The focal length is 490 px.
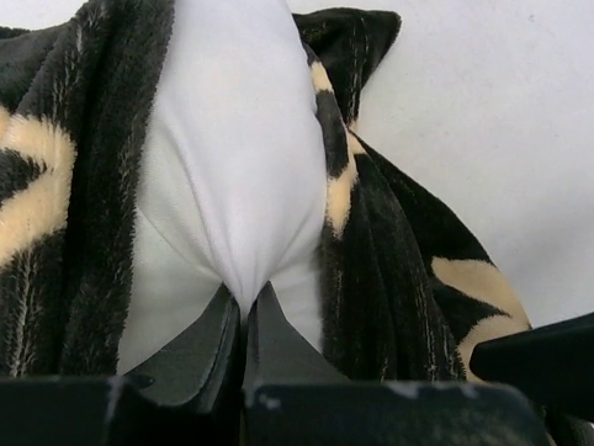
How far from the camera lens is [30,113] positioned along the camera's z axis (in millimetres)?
127

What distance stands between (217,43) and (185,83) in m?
0.020

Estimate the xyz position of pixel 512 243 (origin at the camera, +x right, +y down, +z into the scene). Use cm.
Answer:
(16.3, 1.6, 37.7)

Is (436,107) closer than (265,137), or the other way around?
(265,137)

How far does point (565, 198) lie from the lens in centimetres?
39.6

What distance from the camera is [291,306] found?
0.157 meters

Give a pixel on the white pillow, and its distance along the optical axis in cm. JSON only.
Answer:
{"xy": [228, 141], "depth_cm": 15.0}

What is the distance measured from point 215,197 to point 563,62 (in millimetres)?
403

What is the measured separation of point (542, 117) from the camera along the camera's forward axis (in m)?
0.409

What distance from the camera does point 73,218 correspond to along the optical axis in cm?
13.6

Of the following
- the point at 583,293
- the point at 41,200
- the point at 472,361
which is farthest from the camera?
the point at 583,293

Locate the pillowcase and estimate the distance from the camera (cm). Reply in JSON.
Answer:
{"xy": [234, 116], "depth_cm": 15.4}

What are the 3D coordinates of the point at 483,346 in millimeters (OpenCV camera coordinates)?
(68, 46, 181)

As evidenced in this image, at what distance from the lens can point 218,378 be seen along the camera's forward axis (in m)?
0.076

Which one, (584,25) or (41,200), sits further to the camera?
(584,25)

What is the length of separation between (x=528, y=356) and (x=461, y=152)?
24.2 cm

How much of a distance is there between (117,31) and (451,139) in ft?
0.971

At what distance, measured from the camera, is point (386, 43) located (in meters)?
0.383

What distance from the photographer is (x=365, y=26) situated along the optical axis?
0.372 metres
